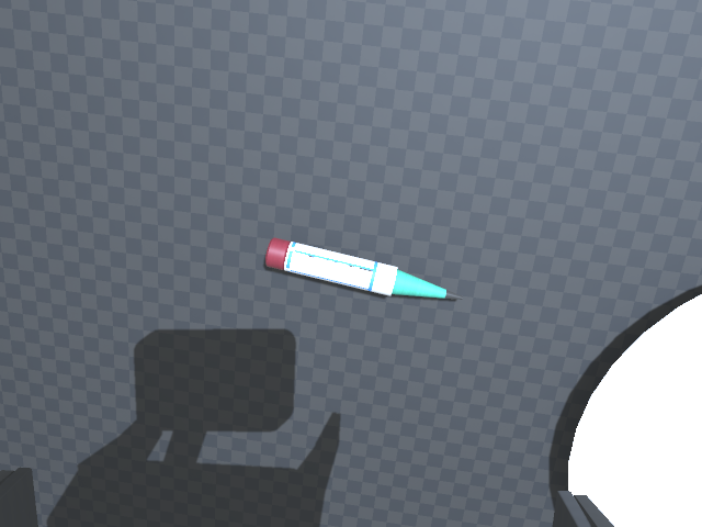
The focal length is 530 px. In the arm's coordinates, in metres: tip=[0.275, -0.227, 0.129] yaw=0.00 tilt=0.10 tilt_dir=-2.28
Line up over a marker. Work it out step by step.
Marker: at (349, 270)
Going straight down, the gripper lands at: (366, 233)
Gap right in the picture ≈ -0.007 m
Gap up in the picture ≈ -0.016 m
Picture right, in the arm's axes = (cos(yaw), sin(yaw)) = (cos(0.00), sin(0.00)) = (1.000, 0.000)
Picture up, in the arm's axes = (-sin(yaw), cos(yaw)) = (0.000, 1.000)
Move = gap right * picture right + gap up * picture up = -0.007 * (1.000, 0.000) + (-0.016) * (0.000, 1.000) = (-0.007, -0.016) m
Goal = tip + move = (0.275, -0.227) + (-0.007, -0.016) = (0.268, -0.243) m
Length of the move = sqrt((-0.007)^2 + (-0.016)^2) = 0.017 m
Lined up to begin with (within 0.02 m)? 0.017 < 0.02, so yes
